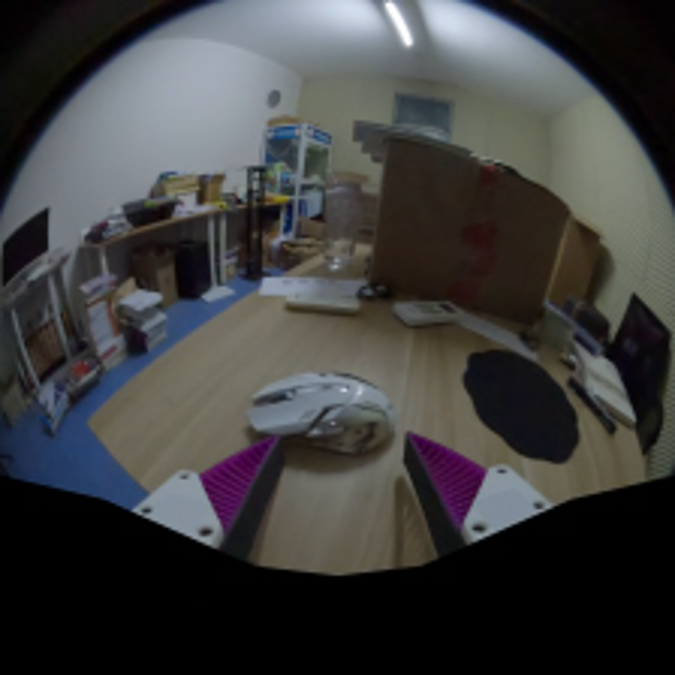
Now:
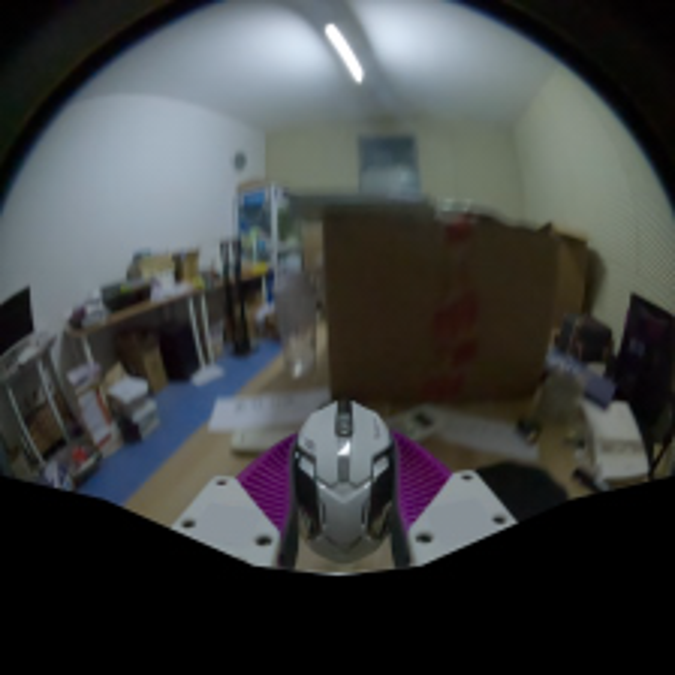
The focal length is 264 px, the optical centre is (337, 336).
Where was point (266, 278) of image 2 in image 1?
[287, 209]
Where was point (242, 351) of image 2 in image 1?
[254, 274]
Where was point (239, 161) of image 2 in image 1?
[273, 97]
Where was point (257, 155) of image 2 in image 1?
[292, 95]
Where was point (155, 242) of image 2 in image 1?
[181, 165]
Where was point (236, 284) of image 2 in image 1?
[257, 210]
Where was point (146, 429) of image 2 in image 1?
[152, 340]
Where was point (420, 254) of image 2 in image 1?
[458, 182]
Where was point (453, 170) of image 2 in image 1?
[485, 141]
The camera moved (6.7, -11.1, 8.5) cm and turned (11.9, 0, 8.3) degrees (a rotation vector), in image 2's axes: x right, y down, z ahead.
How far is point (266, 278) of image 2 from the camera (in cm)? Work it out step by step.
In image 1: (287, 209)
Lens distortion: too large to triangulate
Estimated depth ≈ 303.2 cm
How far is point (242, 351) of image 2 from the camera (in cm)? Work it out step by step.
In image 1: (254, 274)
Lens distortion: small
With the camera's turn undone = (254, 274) rotated by (-11.9, 0, -8.3) degrees = (252, 342)
Disparity in x = 252 - 242 = 10 px
Pixels from centre = 252 - 337 = -85 px
Depth = (focal length · move right - pixels from centre · move ahead) / disparity = (264 · 6.7 - (-85) · 8.5) / 10 = (1768.8 - (-722.5)) / 10 = 2491.3 / 10 = 249.1 cm
